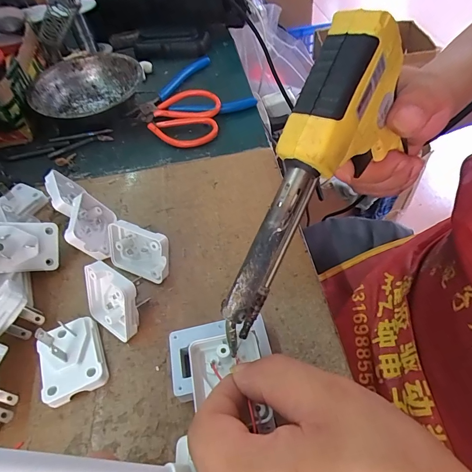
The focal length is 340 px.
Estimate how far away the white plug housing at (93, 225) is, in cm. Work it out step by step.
Opposite edges: (85, 191), (102, 260)
True span across the line of sight ≈ 5.8 cm
Apparent span = sqrt((102 - 85)^2 + (260 - 191)^2) = 71 px
Distance from the camera = focal length * true span / apparent span = 340 * 5.8 / 71 = 27.8 cm
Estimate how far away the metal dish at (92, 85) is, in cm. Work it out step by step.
Opposite edges: (27, 100), (143, 71)
True span across the line of sight ≈ 14.3 cm
Apparent span = sqrt((143 - 27)^2 + (100 - 71)^2) = 120 px
Distance from the camera = focal length * true span / apparent span = 340 * 14.3 / 120 = 40.5 cm
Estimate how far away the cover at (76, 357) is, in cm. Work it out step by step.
Opposite edges: (38, 328), (57, 407)
True span across the line of sight ≈ 5.2 cm
Apparent span = sqrt((57 - 38)^2 + (407 - 328)^2) = 81 px
Distance from the camera = focal length * true span / apparent span = 340 * 5.2 / 81 = 21.8 cm
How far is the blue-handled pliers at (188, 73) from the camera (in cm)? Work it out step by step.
Opposite edges: (126, 114), (256, 101)
True span across the line of sight ≈ 16.1 cm
Apparent span = sqrt((256 - 126)^2 + (114 - 101)^2) = 131 px
Distance from the camera = focal length * true span / apparent span = 340 * 16.1 / 131 = 41.8 cm
